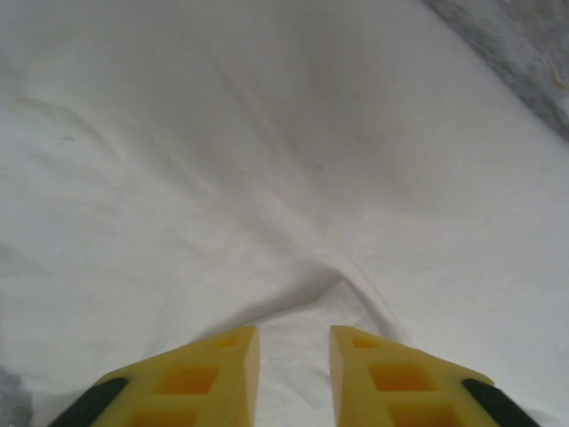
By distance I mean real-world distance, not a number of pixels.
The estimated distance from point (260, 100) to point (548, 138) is 113 mm.
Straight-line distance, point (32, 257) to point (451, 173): 172 mm.
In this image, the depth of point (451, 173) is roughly 138 mm.
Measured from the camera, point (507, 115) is 131 mm away.
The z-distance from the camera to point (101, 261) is 142 mm.
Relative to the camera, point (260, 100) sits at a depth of 124 mm.
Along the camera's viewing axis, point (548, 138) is 136 mm out.
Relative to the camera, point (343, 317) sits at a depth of 159 mm.
